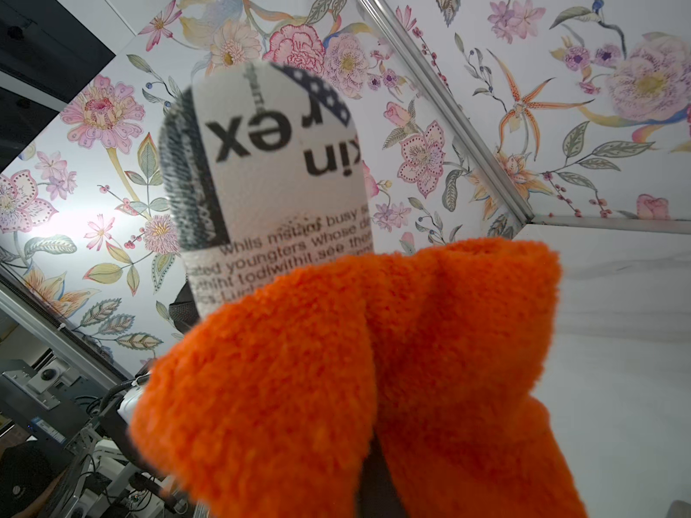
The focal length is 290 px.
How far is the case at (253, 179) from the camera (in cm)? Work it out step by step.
True size ≈ 5.6 cm
Edge pixels: (170, 205), (360, 146)
Size in the image = √((360 − 170)² + (205 − 146)²) = 199 px
Depth = focal length × true size ÷ size in the image = 290 × 5.6 ÷ 199 = 8.2 cm
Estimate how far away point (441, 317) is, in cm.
8.0
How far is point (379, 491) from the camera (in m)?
0.06
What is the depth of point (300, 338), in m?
0.06
